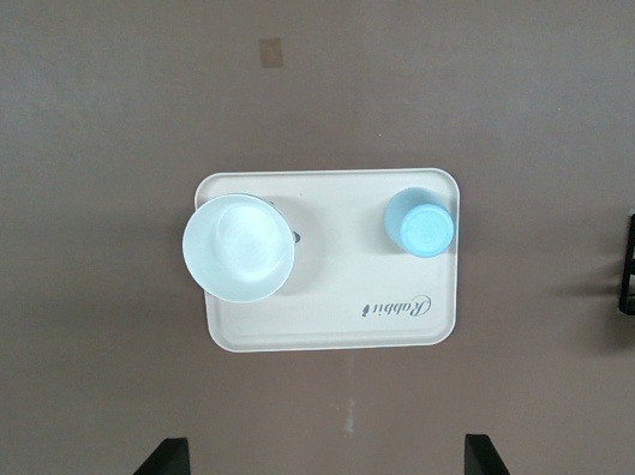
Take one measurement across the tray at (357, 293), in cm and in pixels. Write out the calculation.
Actual size ≈ 22.0 cm
Opposite edges: (326, 171), (331, 348)
Size in pixels = √((331 − 326)² + (348 − 171)²) = 177 px
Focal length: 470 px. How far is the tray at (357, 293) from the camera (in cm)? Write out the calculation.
Distance from the camera = focal length × actual size / size in pixels = 470 × 22.0 / 177 = 58.4 cm
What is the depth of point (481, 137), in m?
0.539
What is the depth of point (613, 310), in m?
0.601
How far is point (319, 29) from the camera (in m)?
0.502
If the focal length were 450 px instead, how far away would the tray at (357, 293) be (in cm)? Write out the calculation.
Distance from the camera = focal length × actual size / size in pixels = 450 × 22.0 / 177 = 55.9 cm
